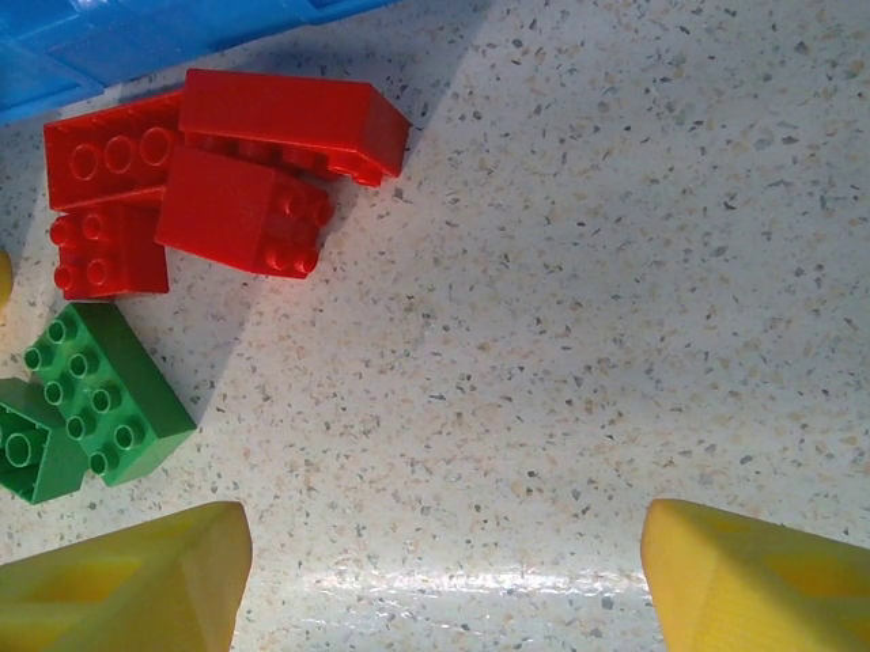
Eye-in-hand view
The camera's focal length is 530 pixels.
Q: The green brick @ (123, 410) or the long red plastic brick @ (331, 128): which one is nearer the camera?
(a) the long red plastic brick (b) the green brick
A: a
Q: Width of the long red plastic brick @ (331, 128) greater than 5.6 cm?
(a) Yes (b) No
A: b
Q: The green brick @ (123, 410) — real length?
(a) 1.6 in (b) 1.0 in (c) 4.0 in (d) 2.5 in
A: d
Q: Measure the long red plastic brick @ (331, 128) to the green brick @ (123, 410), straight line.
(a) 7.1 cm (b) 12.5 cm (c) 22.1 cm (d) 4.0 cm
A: b
